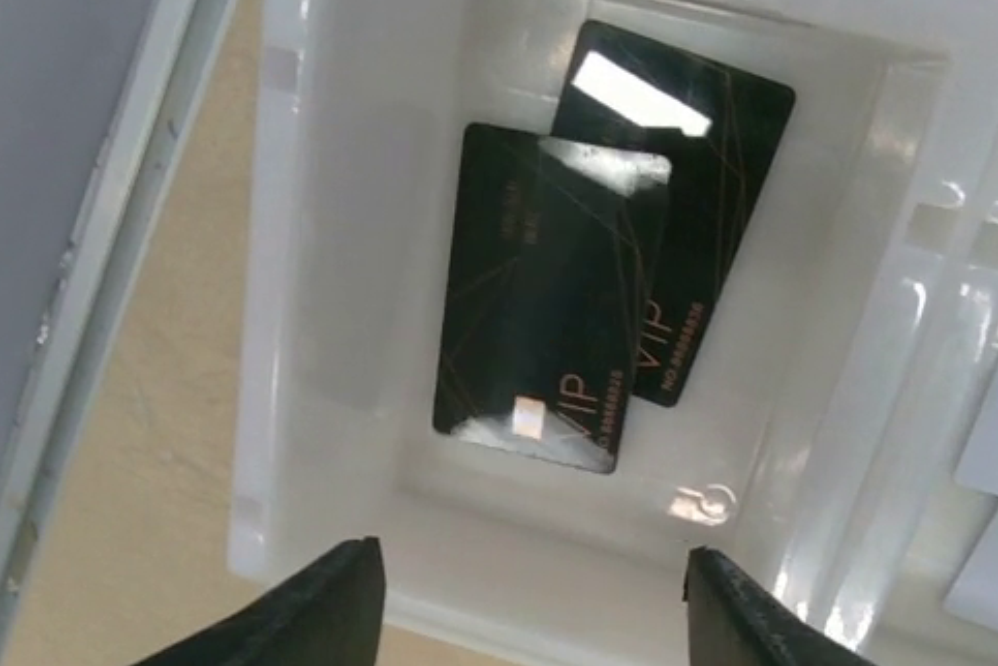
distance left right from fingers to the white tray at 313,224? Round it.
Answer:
Left 0.04 meters.
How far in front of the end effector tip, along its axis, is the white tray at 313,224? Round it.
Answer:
0.06 meters.
